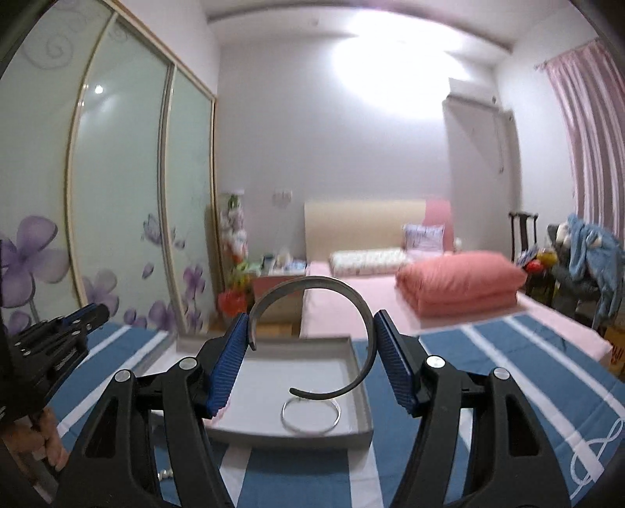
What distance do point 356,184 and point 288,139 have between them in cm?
77.0

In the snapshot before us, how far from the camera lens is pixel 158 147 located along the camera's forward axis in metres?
1.265

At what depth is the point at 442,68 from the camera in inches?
74.31

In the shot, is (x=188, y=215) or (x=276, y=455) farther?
(x=188, y=215)

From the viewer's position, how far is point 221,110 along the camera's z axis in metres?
2.056

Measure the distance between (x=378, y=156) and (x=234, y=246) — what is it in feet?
5.190

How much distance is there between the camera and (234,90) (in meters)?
2.018

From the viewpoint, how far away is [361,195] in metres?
2.177

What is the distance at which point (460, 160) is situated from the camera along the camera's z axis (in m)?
2.080

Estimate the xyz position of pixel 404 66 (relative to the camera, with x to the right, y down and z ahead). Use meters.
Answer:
(1.022, -2.069, 1.913)

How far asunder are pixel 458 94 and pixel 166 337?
301.6cm

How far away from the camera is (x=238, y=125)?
2088mm

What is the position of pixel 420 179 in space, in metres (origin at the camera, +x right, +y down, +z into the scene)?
(1.066, -0.728, 2.132)

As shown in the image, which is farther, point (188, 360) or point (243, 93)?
point (243, 93)

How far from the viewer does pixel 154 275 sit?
4.217 feet

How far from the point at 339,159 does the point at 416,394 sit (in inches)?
89.63

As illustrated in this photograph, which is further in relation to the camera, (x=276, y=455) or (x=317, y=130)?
(x=317, y=130)
